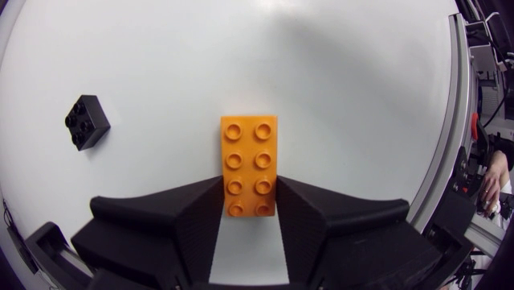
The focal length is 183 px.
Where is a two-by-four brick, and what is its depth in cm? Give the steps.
Pixel: (249, 164)
Endpoints: (221, 166), (276, 166)
Span in pixels = 276 - 221 = 55 px
Physical span ≈ 3.2 cm
Distance = focal length · physical span / span in pixels = 183 · 3.2 / 55 = 10.6 cm
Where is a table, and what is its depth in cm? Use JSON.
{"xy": [240, 48], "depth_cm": 11.3}
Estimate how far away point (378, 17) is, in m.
0.114
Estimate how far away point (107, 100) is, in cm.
11.0
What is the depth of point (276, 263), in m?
0.137
